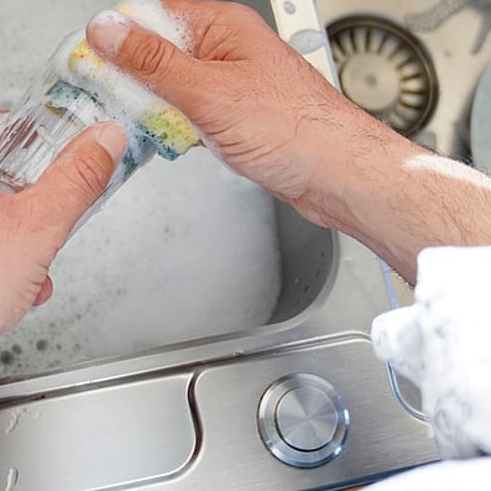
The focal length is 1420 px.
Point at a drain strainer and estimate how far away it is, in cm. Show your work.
Pixel: (385, 71)
Opposite edges: (340, 19), (427, 121)
Apparent size = √((427 - 340)² + (121 - 19)²) = 134 px
Real size ≈ 9.2 cm
Distance from the camera = focal length × real size / apparent size = 1420 × 9.2 / 134 = 97.5 cm
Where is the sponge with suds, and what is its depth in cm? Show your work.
Pixel: (129, 89)
Opposite edges: (115, 8), (166, 158)
Apparent size = √((166 - 115)² + (158 - 8)²) = 158 px
Real size ≈ 8.0 cm
Distance from the camera = focal length × real size / apparent size = 1420 × 8.0 / 158 = 71.9 cm
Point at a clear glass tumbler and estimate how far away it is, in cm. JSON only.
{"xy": [53, 129], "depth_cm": 71.0}
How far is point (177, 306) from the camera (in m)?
0.832
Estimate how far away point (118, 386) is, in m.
0.724
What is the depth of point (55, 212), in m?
0.664
